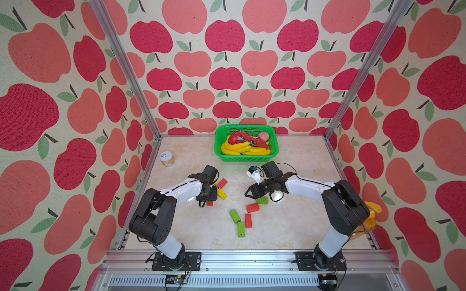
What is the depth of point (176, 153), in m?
1.152
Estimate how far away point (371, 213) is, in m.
0.662
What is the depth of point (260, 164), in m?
1.081
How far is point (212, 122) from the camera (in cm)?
119.1
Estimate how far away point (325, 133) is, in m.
1.256
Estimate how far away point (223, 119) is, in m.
1.174
